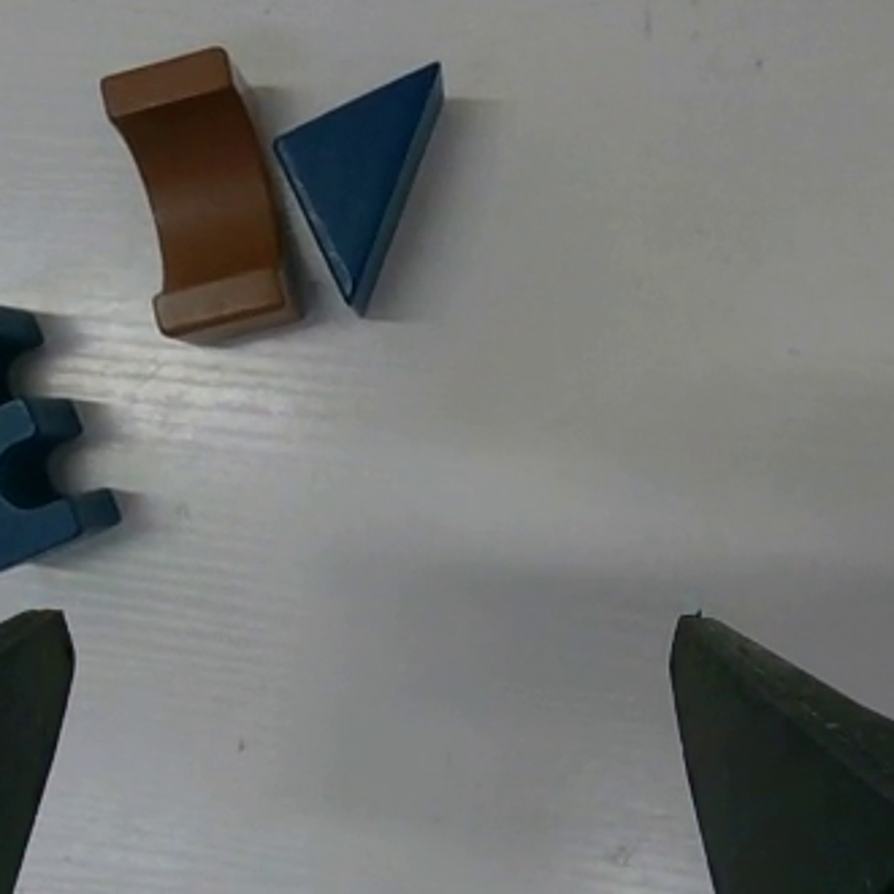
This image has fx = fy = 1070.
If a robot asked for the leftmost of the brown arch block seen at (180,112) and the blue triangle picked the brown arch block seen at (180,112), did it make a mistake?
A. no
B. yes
A
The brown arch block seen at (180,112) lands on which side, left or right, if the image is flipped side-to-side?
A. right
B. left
A
